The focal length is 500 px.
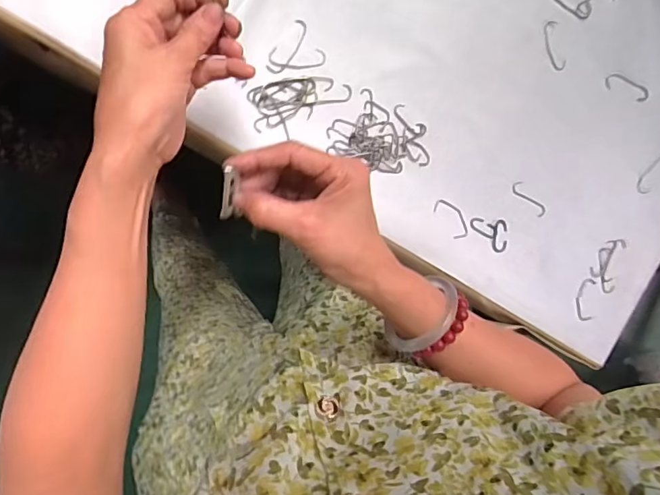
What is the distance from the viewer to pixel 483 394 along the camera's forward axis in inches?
13.53

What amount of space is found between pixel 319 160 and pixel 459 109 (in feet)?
0.702

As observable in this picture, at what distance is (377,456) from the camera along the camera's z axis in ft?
1.045

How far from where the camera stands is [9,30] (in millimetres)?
446

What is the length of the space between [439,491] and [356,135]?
0.995 feet

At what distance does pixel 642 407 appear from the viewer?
268 mm

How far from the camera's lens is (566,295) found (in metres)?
0.481

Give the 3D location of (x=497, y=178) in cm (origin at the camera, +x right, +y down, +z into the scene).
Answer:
(16.0, -6.6, 47.1)

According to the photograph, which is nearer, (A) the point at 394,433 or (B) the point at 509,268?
(A) the point at 394,433

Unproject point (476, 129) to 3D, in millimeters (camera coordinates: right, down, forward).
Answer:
(140, -113, 470)

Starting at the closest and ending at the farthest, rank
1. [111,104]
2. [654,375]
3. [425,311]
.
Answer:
[111,104], [425,311], [654,375]

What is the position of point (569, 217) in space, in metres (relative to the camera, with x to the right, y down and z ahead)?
(0.234, -0.029, 0.478)

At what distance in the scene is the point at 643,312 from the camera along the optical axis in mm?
1456

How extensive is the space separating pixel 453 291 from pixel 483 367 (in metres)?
0.059

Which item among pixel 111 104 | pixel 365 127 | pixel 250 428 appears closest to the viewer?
pixel 111 104

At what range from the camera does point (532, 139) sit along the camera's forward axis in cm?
47.5

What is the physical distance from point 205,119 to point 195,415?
283 millimetres

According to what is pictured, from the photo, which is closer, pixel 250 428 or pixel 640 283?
pixel 250 428

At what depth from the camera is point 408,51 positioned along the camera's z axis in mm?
466

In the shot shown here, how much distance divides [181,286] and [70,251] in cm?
44.7

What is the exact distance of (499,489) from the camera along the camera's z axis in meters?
0.264

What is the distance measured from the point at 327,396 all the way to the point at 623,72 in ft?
1.377

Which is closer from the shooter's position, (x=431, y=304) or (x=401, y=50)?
(x=431, y=304)
